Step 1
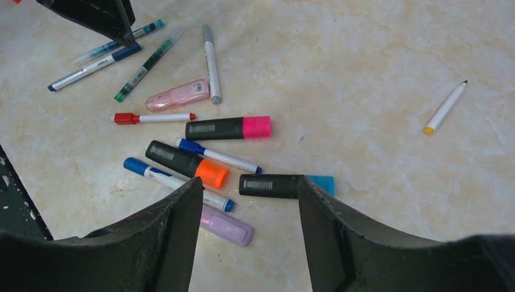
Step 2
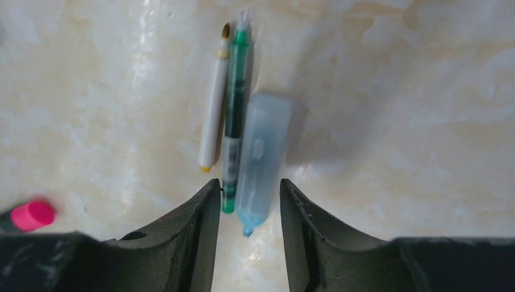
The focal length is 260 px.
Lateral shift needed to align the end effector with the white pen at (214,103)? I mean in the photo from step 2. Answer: Left: 0.8 inches.
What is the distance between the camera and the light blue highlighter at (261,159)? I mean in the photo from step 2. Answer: 6.1 inches.
